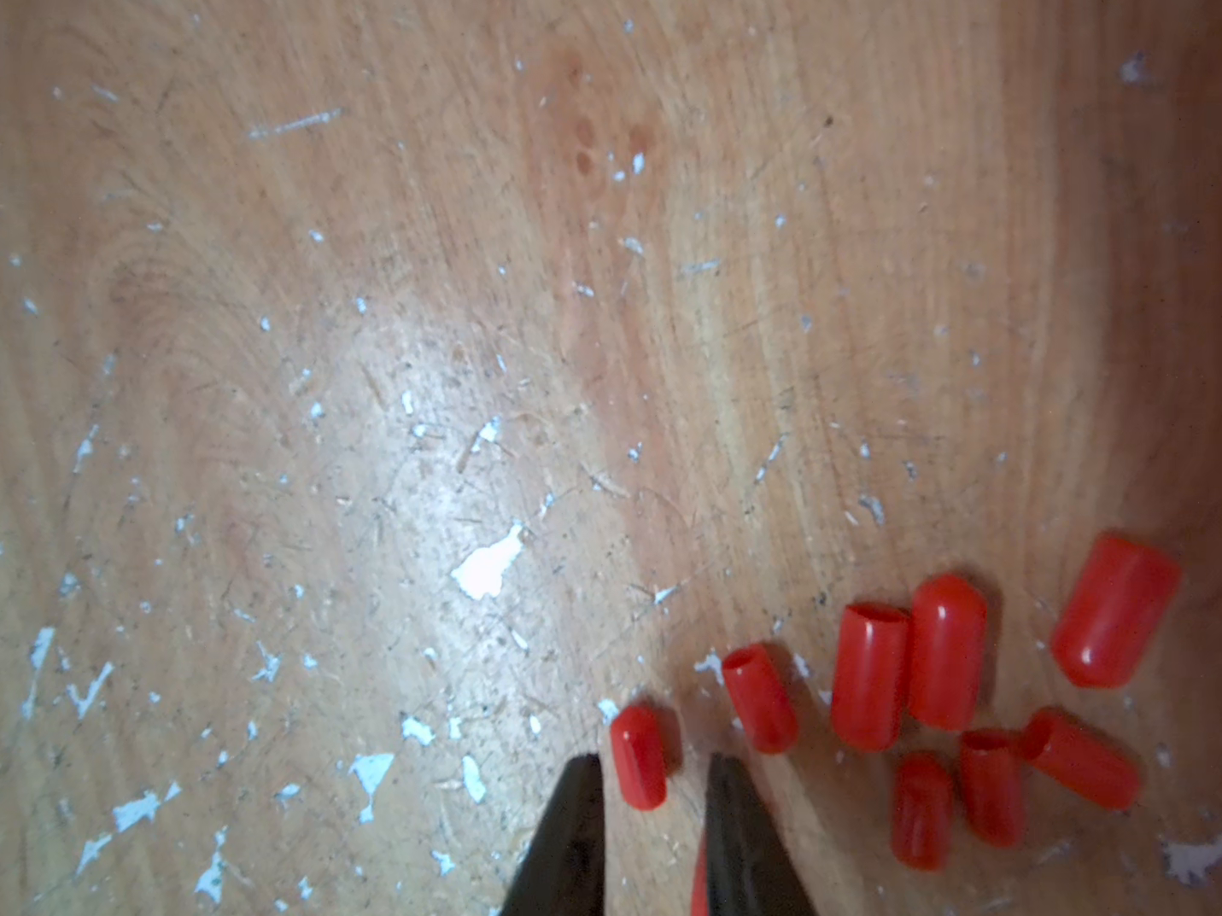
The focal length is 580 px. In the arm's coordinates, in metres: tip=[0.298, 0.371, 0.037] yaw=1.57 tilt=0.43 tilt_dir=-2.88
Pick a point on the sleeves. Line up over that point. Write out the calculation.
Sleeves: pixel (638, 770)
Where the gripper would land: (688, 735)
Error right in the picture ≈ -0.010 m
Error up in the picture ≈ -0.005 m
Picture right, in the arm's axes = (cos(yaw), sin(yaw)) = (cos(1.57), sin(1.57)) = (0.001, 1.000)
Picture up, in the arm's axes = (-sin(yaw), cos(yaw)) = (-1.000, 0.001)
Move = error right × picture right + error up × picture up = -0.010 × (0.001, 1.000) + (-0.005) × (-1.000, 0.001) = (0.005, -0.010) m
Target = tip + move = (0.298, 0.371) + (0.005, -0.010) = (0.303, 0.361) m
Length of the move = √(0.005² + (-0.010)²) = 0.011 m
Lined up before moving (within 0.02 m)? 0.011 < 0.02, so yes
